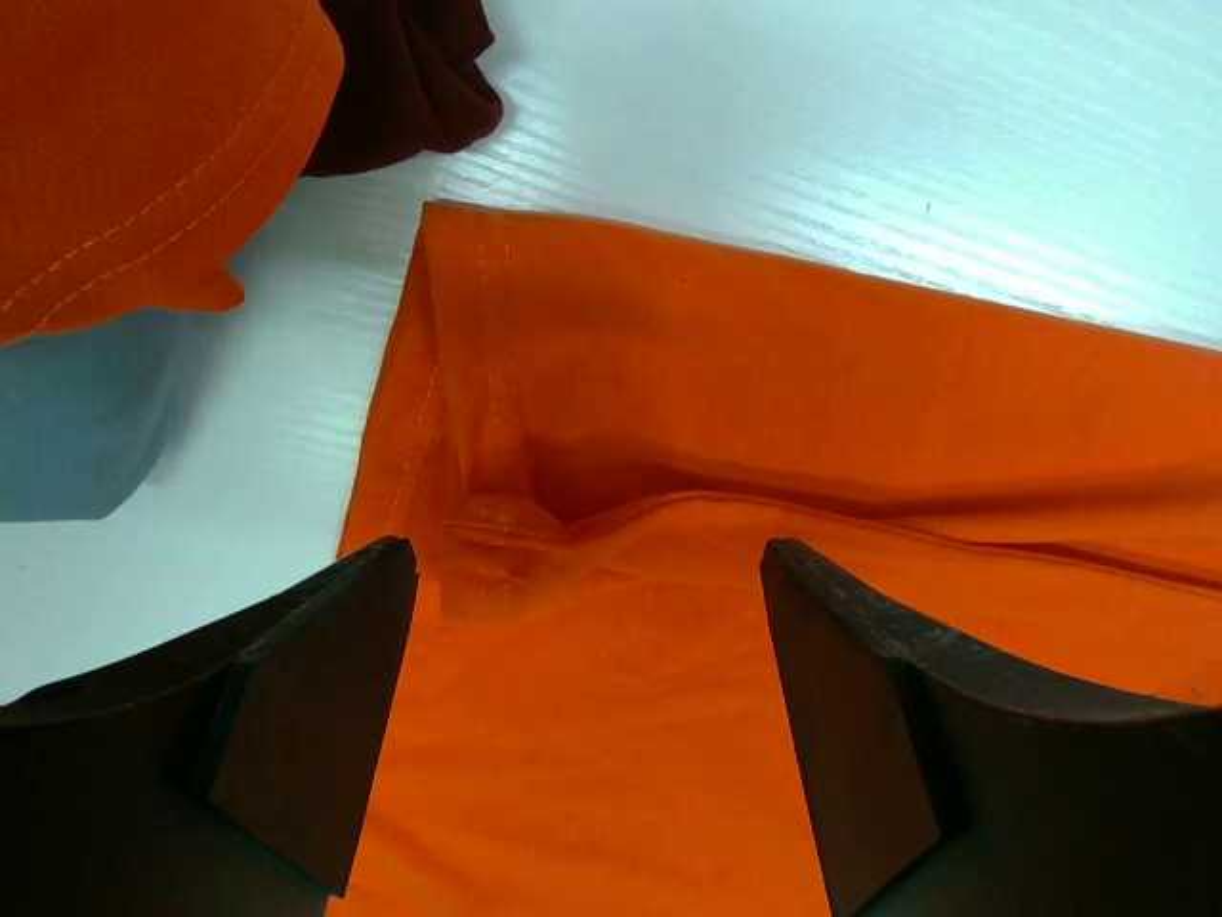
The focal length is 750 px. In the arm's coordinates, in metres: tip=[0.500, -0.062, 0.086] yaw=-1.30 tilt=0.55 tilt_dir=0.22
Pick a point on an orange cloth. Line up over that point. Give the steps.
Orange cloth: pixel (617, 405)
Going straight down, the gripper lands at: (589, 447)
Offset right in the picture ≈ 0.009 m
Offset up in the picture ≈ 0.012 m
Picture right, in the arm's axes = (cos(yaw), sin(yaw)) = (cos(-1.30), sin(-1.30)) = (0.267, -0.964)
Picture up, in the arm's axes = (-sin(yaw), cos(yaw)) = (0.964, 0.267)
Move = offset right × picture right + offset up × picture up = 0.009 × (0.267, -0.964) + 0.012 × (0.964, 0.267) = (0.014, -0.005) m
Target = tip + move = (0.500, -0.062) + (0.014, -0.005) = (0.514, -0.067) m
Distance to move = √(0.014² + (-0.005)²) = 0.015 m
Lined up before the move (within 0.02 m)? 0.015 < 0.02, so yes
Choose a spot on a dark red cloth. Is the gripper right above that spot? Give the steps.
Dark red cloth: pixel (413, 94)
Going straight down, the gripper lands at: (589, 447)
Offset right in the picture ≈ -0.033 m
Offset up in the picture ≈ 0.087 m
Picture right, in the arm's axes = (cos(yaw), sin(yaw)) = (cos(-1.30), sin(-1.30)) = (0.267, -0.964)
Picture up, in the arm's axes = (-sin(yaw), cos(yaw)) = (0.964, 0.267)
Move = offset right × picture right + offset up × picture up = -0.033 × (0.267, -0.964) + 0.087 × (0.964, 0.267) = (0.075, 0.055) m
Target = tip + move = (0.500, -0.062) + (0.075, 0.055) = (0.575, -0.007) m
Distance to move = √(0.075² + 0.055²) = 0.093 m
Lined up (within 0.02 m)? 0.093 ≥ 0.02, so no
